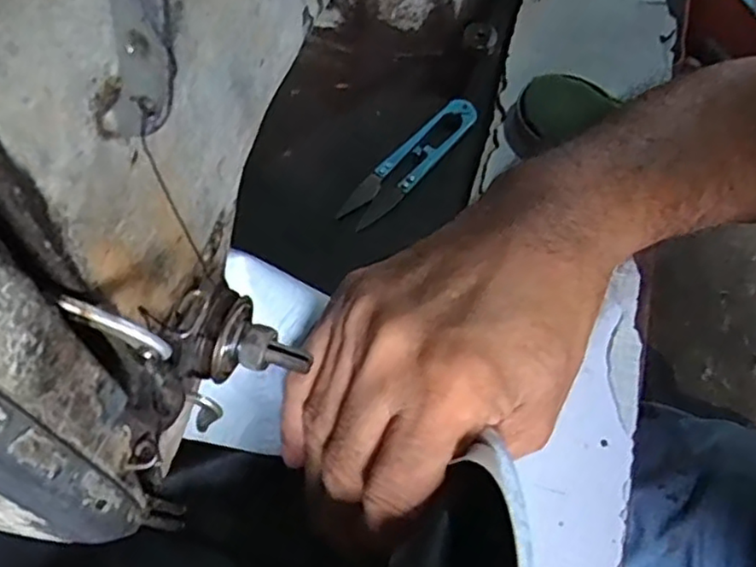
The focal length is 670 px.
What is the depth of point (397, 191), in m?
0.356
